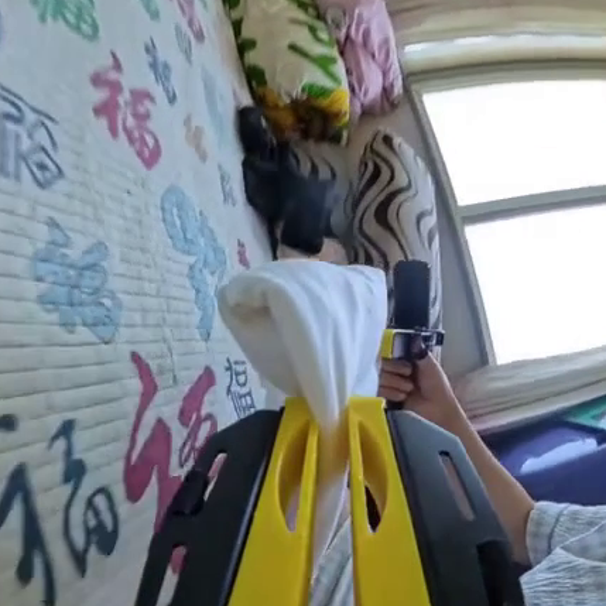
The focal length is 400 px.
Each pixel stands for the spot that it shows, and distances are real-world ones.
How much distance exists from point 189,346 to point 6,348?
0.776 feet

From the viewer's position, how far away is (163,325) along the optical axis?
1.278 feet

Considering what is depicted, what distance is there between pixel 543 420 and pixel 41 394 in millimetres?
1502

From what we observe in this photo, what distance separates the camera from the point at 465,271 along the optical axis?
168.1cm

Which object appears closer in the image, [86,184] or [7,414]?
[7,414]

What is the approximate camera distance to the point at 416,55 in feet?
6.359

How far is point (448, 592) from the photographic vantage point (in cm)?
5.5

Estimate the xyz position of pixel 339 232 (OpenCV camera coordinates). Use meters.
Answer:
(0.115, -0.228, 1.279)

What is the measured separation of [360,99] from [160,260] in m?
1.431

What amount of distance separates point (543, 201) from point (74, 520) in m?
2.205

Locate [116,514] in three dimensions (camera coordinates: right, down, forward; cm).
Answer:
(-13.9, 14.5, 24.2)

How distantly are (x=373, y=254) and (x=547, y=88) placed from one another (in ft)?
6.173

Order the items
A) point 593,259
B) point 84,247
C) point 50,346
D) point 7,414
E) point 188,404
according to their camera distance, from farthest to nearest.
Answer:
point 593,259 > point 188,404 > point 84,247 > point 50,346 > point 7,414

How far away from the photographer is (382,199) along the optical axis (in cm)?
122.9

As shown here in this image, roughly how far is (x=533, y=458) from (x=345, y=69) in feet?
4.831

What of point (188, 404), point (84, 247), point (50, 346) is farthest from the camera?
point (188, 404)

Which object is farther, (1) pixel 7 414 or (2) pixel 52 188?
(2) pixel 52 188

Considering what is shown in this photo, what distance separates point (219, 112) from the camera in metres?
0.778

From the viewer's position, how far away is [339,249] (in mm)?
1108

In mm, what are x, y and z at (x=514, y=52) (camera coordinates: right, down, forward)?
(1145, -1499, 1887)

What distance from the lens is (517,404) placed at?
1.327m

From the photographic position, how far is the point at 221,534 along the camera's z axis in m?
0.070

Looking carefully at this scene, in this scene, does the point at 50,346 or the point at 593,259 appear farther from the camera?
the point at 593,259
